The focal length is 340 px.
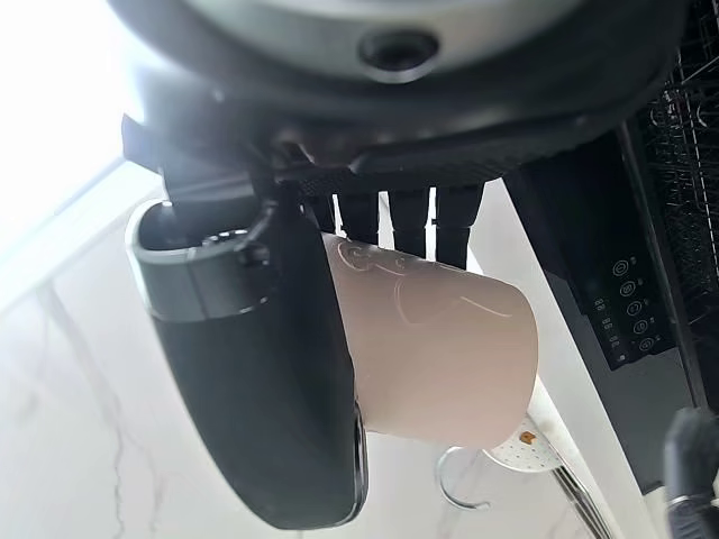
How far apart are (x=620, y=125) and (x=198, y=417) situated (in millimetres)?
328

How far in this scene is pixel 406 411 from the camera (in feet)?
0.332

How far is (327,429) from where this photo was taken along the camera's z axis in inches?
2.82

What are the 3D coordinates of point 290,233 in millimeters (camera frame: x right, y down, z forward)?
(-12, -8, 61)

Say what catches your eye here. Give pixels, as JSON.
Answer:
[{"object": "cup", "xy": [439, 347]}]

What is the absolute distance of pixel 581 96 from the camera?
47mm

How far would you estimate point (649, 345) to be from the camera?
332mm

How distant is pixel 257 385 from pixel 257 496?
2.8cm

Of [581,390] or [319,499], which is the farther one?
[581,390]

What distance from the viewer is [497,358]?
108mm

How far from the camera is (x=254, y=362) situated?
0.062m

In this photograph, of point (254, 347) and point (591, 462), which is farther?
point (591, 462)

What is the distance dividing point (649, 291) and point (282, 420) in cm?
37.2

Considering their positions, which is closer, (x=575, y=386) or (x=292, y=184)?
(x=292, y=184)

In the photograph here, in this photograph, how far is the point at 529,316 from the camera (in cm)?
11.7

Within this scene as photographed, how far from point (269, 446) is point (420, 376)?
49 mm

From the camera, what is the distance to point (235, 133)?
0.165 ft

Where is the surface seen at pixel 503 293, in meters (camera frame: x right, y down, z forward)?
(0.050, 0.005, 0.117)
